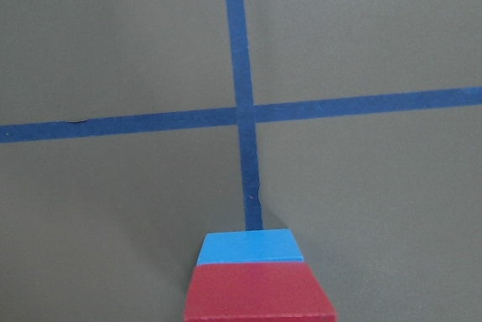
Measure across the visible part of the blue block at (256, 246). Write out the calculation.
Physical size ≈ 4.7 cm
Edge pixels: (202, 248), (297, 245)
Size in the image = √((297 - 202)² + (248 - 245)²) = 95 px
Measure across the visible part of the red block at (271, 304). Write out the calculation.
Physical size ≈ 5.0 cm
Edge pixels: (186, 304), (331, 304)
Size in the image = 331 - 186 = 145 px
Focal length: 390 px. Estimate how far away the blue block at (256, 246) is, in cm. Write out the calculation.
Depth = focal length · physical size / size in the image = 390 · 4.7 / 95 = 19.3 cm
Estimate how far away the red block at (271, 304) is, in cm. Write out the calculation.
Depth = focal length · physical size / size in the image = 390 · 5.0 / 145 = 13.4 cm
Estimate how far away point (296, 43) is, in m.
0.216
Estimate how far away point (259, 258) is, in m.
0.174
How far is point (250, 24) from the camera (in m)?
0.217
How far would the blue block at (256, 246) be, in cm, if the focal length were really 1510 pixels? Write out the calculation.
Depth = focal length · physical size / size in the image = 1510 · 4.7 / 95 = 74.7 cm
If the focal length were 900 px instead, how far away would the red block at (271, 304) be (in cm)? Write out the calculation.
Depth = focal length · physical size / size in the image = 900 · 5.0 / 145 = 31.0 cm
